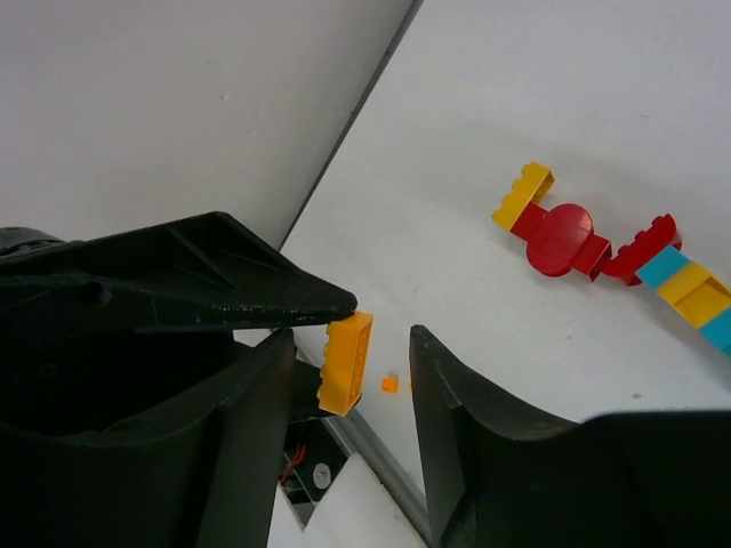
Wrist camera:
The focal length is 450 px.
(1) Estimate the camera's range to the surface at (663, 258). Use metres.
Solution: It's roughly 0.330 m from the lens.
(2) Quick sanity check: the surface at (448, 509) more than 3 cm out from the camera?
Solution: yes
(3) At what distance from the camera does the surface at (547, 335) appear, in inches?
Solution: About 16.5 in.
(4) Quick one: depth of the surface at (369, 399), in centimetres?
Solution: Approximately 54.0 cm.
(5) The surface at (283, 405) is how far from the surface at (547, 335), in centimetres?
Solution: I get 34.7 cm.
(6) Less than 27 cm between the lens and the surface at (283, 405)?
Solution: yes
